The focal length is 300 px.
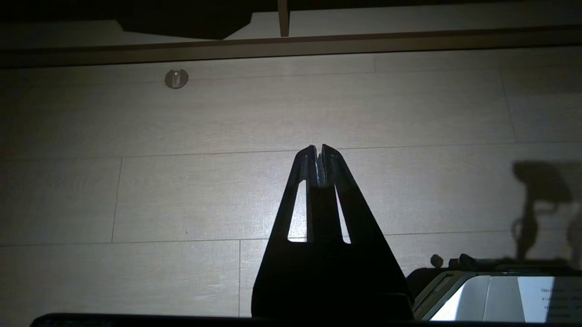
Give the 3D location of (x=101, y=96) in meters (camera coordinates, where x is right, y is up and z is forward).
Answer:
(-0.479, 0.176, 0.738)

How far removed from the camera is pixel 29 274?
64.6 cm

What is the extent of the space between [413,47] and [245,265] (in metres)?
0.64

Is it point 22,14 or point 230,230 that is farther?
point 22,14

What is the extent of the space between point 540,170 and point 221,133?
0.73 meters

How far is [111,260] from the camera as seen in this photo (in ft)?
2.12

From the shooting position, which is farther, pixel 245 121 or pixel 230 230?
pixel 245 121

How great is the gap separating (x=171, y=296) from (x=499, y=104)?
858 millimetres

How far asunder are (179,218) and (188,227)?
31 millimetres

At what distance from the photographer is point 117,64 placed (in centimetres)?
75.2

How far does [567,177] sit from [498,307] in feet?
1.54

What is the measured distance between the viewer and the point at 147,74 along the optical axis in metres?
0.75

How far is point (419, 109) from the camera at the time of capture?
70.0 centimetres

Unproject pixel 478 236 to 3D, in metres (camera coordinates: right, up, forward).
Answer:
(0.396, -0.151, 0.628)

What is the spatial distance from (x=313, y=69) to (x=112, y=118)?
51.0 cm

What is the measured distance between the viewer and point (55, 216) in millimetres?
674

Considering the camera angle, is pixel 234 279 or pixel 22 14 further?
pixel 22 14

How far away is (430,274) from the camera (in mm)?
614

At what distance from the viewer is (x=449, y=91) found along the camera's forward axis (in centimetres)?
70.8

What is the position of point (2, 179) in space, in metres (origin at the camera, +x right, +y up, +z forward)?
(-0.691, -0.033, 0.699)

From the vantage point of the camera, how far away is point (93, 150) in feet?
2.32
